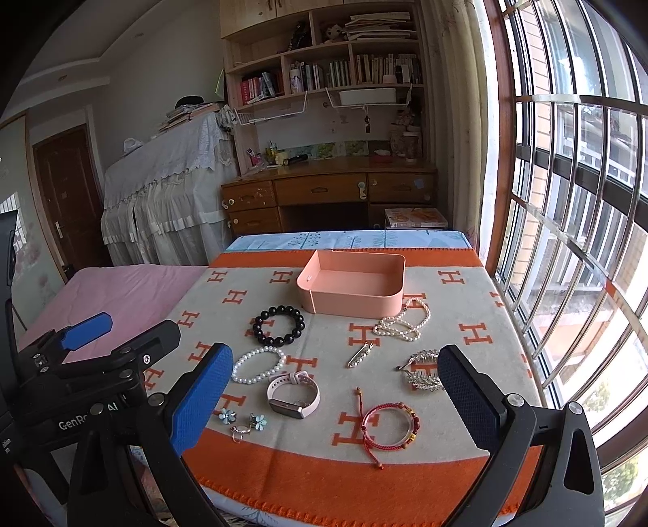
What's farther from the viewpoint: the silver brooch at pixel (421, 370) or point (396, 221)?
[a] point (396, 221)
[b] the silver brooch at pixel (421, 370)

[a]

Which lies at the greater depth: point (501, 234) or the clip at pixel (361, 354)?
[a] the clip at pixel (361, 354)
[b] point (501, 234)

[b]

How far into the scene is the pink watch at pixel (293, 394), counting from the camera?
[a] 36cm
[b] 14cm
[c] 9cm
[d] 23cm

[a]

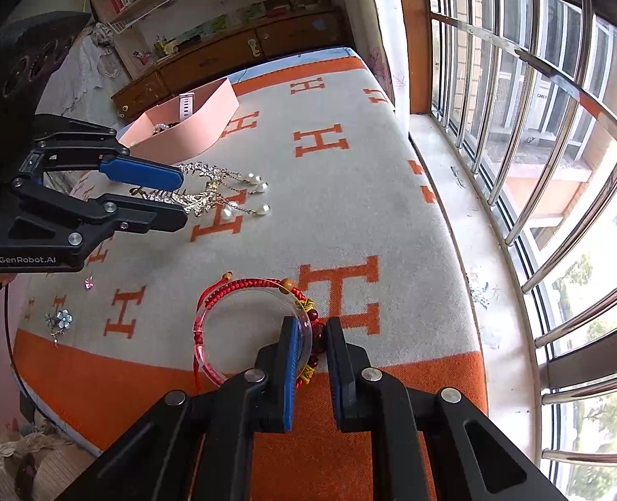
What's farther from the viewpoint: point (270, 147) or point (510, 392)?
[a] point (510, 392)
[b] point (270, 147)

[a]

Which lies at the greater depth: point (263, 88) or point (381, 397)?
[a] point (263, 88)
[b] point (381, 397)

[a]

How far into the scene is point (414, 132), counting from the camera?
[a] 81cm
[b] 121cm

[a]

